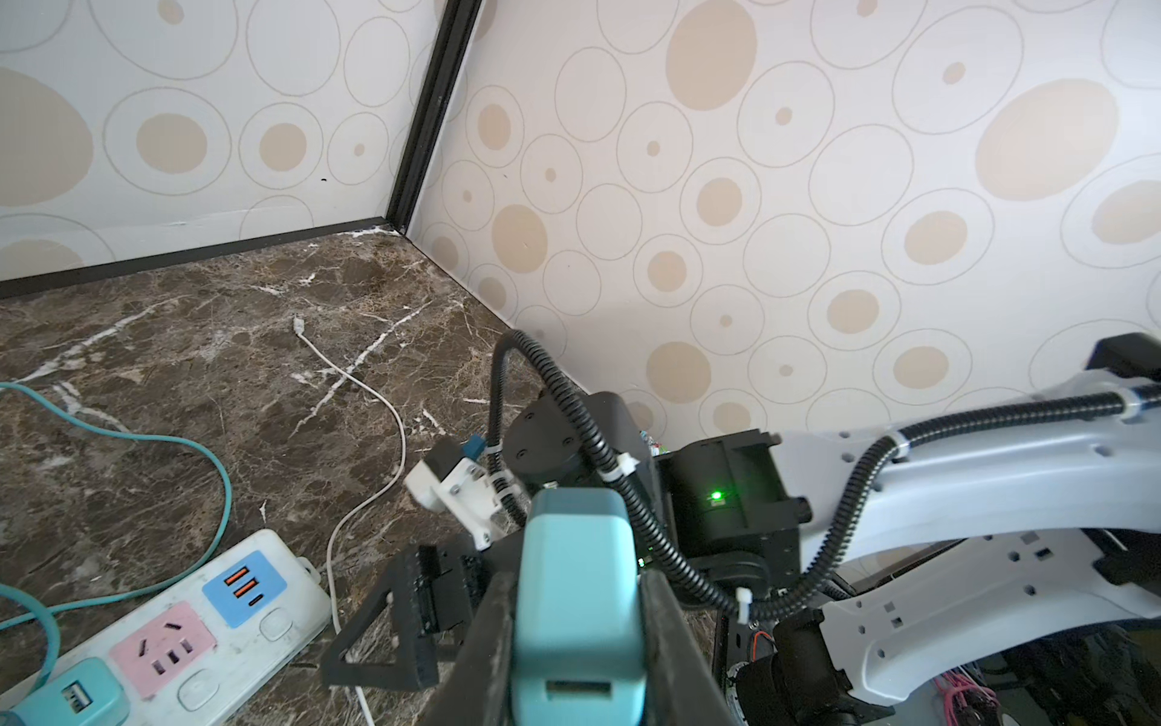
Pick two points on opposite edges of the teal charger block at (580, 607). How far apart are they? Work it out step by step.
Actual span ≈ 2.4 cm
Edge pixels: (516, 607), (639, 607)
Span in the image = 639 - 516 = 123 px
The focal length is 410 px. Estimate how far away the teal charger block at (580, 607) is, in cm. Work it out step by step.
Distance from the camera = focal length · actual span / span in the image = 410 · 2.4 / 123 = 8.0 cm
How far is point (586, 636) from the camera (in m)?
0.075
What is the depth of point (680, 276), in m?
0.606
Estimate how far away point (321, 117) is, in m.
0.512
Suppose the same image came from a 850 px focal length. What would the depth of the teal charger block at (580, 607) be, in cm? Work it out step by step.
Distance from the camera = focal length · actual span / span in the image = 850 · 2.4 / 123 = 16.6 cm
